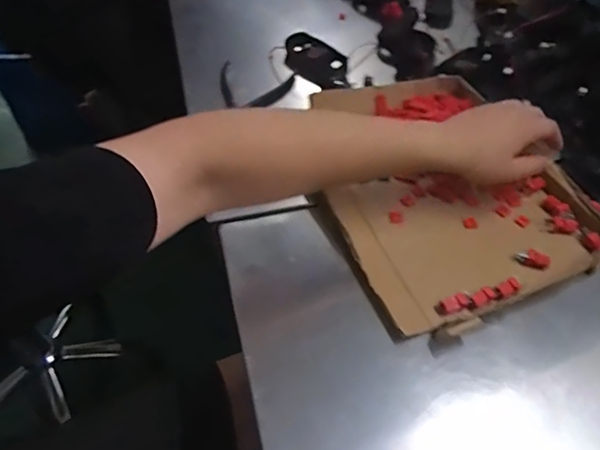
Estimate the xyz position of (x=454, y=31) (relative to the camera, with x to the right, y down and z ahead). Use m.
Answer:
(0.264, -0.330, 0.834)

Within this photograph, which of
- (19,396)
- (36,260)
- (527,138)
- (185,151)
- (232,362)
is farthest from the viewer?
(19,396)

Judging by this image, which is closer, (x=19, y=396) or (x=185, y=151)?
(x=185, y=151)

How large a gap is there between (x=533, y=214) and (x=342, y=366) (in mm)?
280

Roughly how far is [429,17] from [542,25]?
0.726 ft

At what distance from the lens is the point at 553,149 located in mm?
528

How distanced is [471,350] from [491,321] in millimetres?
36

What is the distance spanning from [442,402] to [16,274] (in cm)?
58.2

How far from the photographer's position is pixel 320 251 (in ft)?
1.688

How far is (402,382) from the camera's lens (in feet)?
1.404

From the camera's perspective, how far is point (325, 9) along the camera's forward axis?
2.853 feet

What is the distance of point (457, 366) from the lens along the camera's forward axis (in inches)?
17.06

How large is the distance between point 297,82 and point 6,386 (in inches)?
38.25

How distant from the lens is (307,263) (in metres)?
0.507

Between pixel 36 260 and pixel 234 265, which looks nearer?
pixel 234 265

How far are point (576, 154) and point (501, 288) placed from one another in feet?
0.859

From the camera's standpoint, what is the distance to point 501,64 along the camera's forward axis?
674 mm

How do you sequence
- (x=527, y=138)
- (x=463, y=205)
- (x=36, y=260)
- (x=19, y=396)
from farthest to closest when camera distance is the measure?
(x=19, y=396), (x=36, y=260), (x=463, y=205), (x=527, y=138)

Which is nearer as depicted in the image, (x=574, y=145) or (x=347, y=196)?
(x=347, y=196)

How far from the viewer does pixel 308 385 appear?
42.8cm

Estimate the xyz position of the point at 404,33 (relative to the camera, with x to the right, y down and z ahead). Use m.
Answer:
(0.173, -0.317, 0.813)

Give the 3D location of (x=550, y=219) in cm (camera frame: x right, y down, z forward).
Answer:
(27.5, -0.6, 53.0)

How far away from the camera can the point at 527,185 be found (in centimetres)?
55.7
